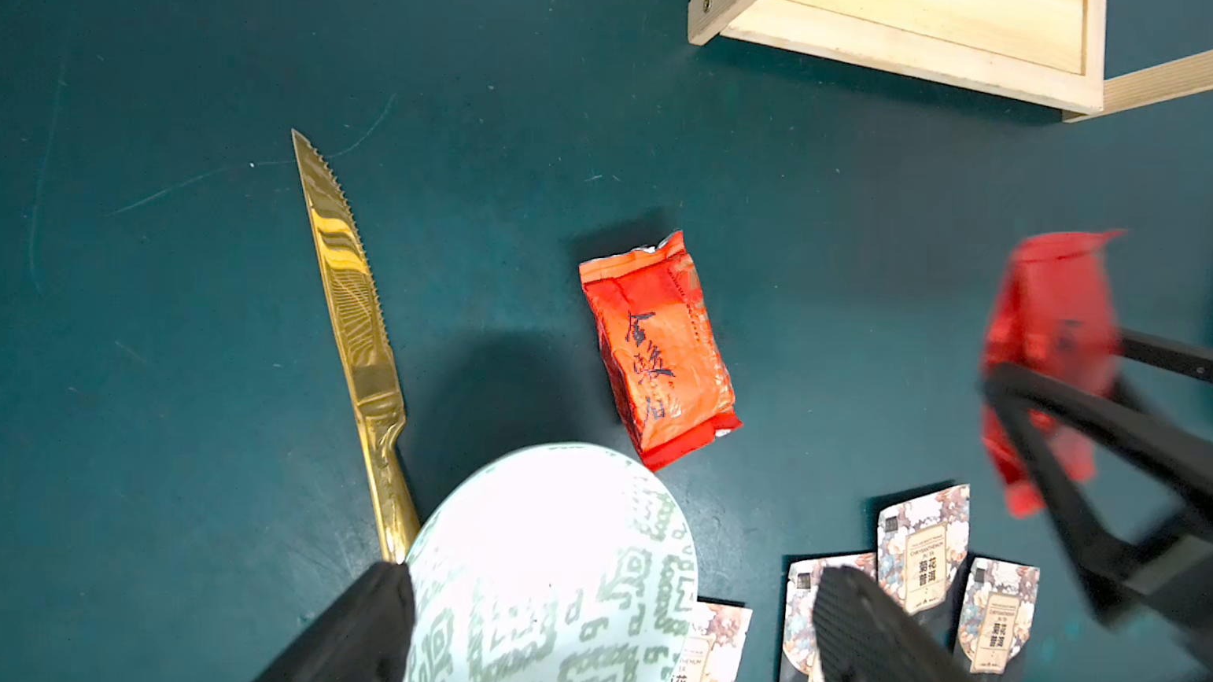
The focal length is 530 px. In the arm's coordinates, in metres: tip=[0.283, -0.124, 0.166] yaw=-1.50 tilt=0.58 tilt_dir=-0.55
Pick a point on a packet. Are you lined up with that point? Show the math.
Packet: pixel (674, 393)
Where the gripper would land: (493, 413)
Gap right in the image ≈ 0.078 m
Gap up in the image ≈ 0.008 m
Image right, in the arm's axes = (cos(yaw), sin(yaw)) = (cos(-1.50), sin(-1.50)) = (0.071, -0.997)
Image up, in the arm's axes = (-sin(yaw), cos(yaw)) = (0.997, 0.071)
Move = gap right × image right + gap up × image up = 0.078 × (0.071, -0.997) + 0.008 × (0.997, 0.071) = (0.014, -0.077) m
Goal = tip + move = (0.283, -0.124) + (0.014, -0.077) = (0.297, -0.201) m
Length of the move = √(0.014² + (-0.077)²) = 0.078 m
Lined up (within 0.02 m)? 0.078 ≥ 0.02, so no
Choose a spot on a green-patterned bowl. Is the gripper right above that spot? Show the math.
Green-patterned bowl: pixel (554, 560)
Where the gripper would land: (493, 413)
Gap right in the image ≈ 0.026 m
Gap up in the image ≈ -0.064 m
Image right, in the arm's axes = (cos(yaw), sin(yaw)) = (cos(-1.50), sin(-1.50)) = (0.071, -0.997)
Image up, in the arm's axes = (-sin(yaw), cos(yaw)) = (0.997, 0.071)
Move = gap right × image right + gap up × image up = 0.026 × (0.071, -0.997) + (-0.064) × (0.997, 0.071) = (-0.062, -0.030) m
Goal = tip + move = (0.283, -0.124) + (-0.062, -0.030) = (0.221, -0.154) m
Length of the move = √((-0.062)² + (-0.030)²) = 0.069 m
Lined up (within 0.02 m)? 0.069 ≥ 0.02, so no
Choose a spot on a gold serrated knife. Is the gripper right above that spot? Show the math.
Gold serrated knife: pixel (359, 330)
Where the gripper would land: (493, 413)
Gap right in the image ≈ -0.055 m
Gap up in the image ≈ 0.037 m
Image right, in the arm's axes = (cos(yaw), sin(yaw)) = (cos(-1.50), sin(-1.50)) = (0.071, -0.997)
Image up, in the arm's axes = (-sin(yaw), cos(yaw)) = (0.997, 0.071)
Move = gap right × image right + gap up × image up = -0.055 × (0.071, -0.997) + 0.037 × (0.997, 0.071) = (0.033, 0.057) m
Goal = tip + move = (0.283, -0.124) + (0.033, 0.057) = (0.316, -0.067) m
Length of the move = √(0.033² + 0.057²) = 0.066 m
Lined up (within 0.02 m)? 0.066 ≥ 0.02, so no
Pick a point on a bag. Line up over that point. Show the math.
Bag: pixel (1052, 330)
Where the gripper would land: (493, 413)
Gap right in the image ≈ 0.154 m
Gap up in the image ≈ 0.039 m
Image right, in the arm's axes = (cos(yaw), sin(yaw)) = (cos(-1.50), sin(-1.50)) = (0.071, -0.997)
Image up, in the arm's axes = (-sin(yaw), cos(yaw)) = (0.997, 0.071)
Move = gap right × image right + gap up × image up = 0.154 × (0.071, -0.997) + 0.039 × (0.997, 0.071) = (0.050, -0.151) m
Goal = tip + move = (0.283, -0.124) + (0.050, -0.151) = (0.333, -0.275) m
Length of the move = √(0.050² + (-0.151)²) = 0.159 m
Lined up before the move (within 0.02 m)? 0.159 ≥ 0.02, so no
